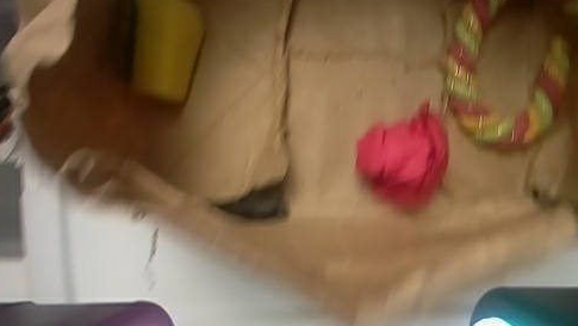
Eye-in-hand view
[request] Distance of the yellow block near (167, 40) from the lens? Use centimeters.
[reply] approx. 22.2 centimeters
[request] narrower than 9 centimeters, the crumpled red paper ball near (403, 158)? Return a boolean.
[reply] true
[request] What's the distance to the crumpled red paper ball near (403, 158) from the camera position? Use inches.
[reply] approx. 8.4 inches
